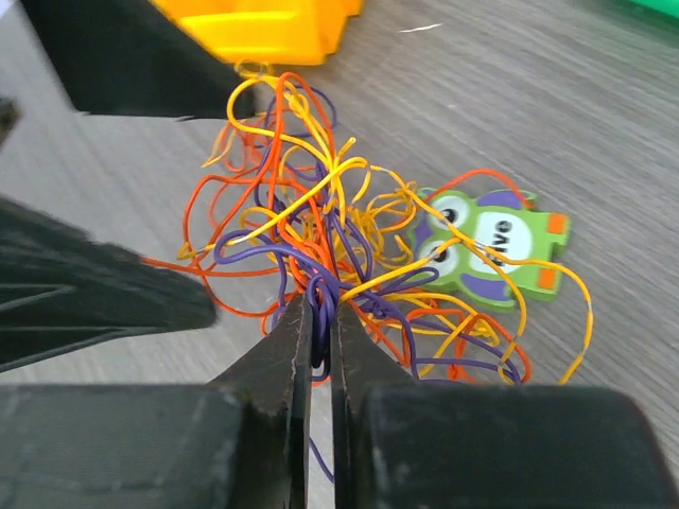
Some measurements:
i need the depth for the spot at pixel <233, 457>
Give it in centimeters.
~3.6 centimeters
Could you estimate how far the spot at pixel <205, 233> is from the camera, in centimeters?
~29.3 centimeters
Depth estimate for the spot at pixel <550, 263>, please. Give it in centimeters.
~19.6 centimeters
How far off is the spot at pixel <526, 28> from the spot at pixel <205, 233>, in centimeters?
~22.3 centimeters
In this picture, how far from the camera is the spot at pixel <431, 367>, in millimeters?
~212 millimeters
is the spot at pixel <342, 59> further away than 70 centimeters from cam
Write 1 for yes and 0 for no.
0
